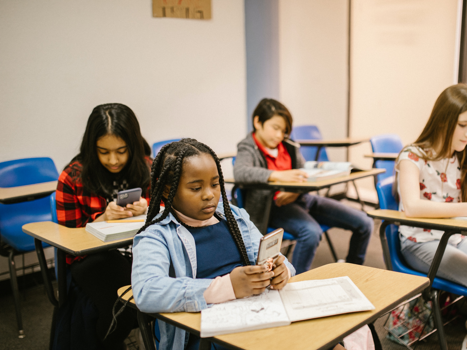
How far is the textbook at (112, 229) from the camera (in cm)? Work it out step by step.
Endpoints: (85, 229), (145, 220)
True size ≈ 22.8 cm
Size in pixels = sqrt((145 - 85)^2 + (229 - 220)^2) = 61 px
Focal length ≈ 390 px
Depth = focal length * true size / size in pixels = 390 * 22.8 / 61 = 145.8 cm
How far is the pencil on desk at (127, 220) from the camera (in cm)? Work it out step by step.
Endpoints: (105, 221), (144, 220)
True size ≈ 16.3 cm
Size in pixels = sqrt((144 - 105)^2 + (221 - 220)^2) = 39 px
Depth = focal length * true size / size in pixels = 390 * 16.3 / 39 = 163.0 cm
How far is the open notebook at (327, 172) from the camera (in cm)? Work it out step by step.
Endpoints: (303, 168), (352, 168)
True size ≈ 31.7 cm
Size in pixels = 352 - 303 = 49 px
Depth = focal length * true size / size in pixels = 390 * 31.7 / 49 = 252.3 cm
